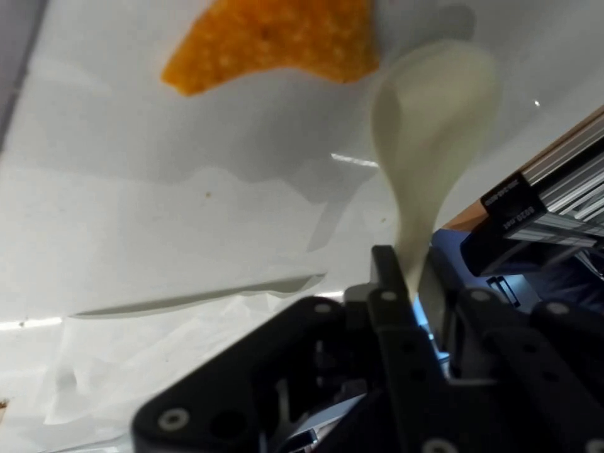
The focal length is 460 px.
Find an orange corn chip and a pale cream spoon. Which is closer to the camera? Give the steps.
Orange corn chip: pixel (287, 41), depth ≈ 9.9 cm
Pale cream spoon: pixel (435, 111), depth ≈ 14.0 cm
Compare the depths: 9.9 < 14.0
Answer: orange corn chip
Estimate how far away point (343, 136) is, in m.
0.138
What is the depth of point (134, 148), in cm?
10.9
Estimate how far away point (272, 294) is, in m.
0.217
